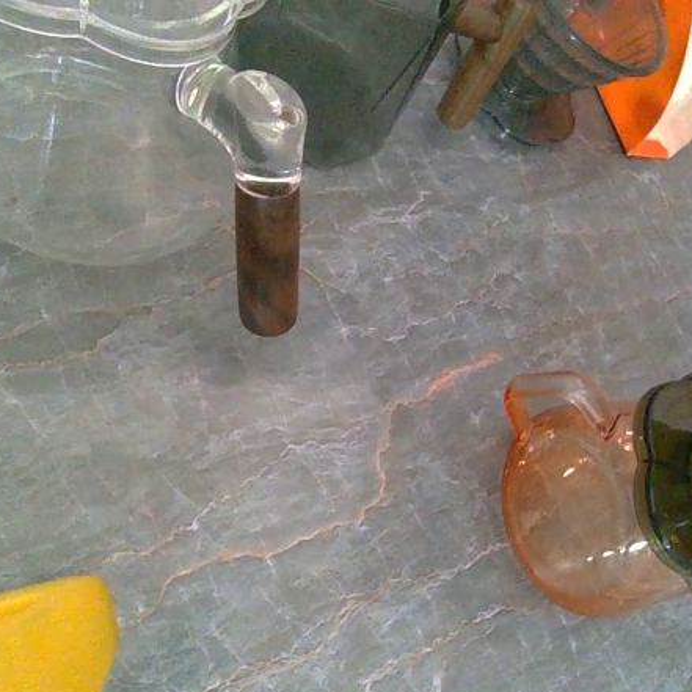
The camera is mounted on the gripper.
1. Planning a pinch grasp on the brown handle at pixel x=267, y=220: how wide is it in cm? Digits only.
2
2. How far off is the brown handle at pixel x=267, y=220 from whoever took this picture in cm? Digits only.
19
